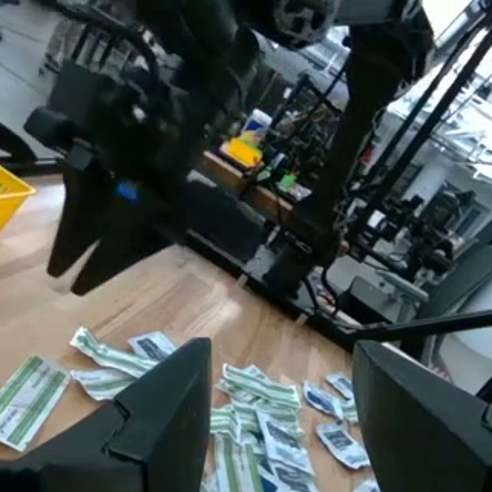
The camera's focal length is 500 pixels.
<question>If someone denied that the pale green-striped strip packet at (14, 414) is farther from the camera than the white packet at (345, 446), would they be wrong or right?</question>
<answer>Right.</answer>
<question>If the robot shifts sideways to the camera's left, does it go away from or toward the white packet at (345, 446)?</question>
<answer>Away from.</answer>
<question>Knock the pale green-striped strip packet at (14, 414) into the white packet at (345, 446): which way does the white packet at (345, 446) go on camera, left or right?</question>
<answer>Right.</answer>
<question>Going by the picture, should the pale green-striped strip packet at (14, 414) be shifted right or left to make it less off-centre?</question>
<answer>Right.</answer>
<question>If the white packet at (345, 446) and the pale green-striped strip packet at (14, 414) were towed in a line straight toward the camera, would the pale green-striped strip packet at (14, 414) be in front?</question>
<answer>Yes.</answer>
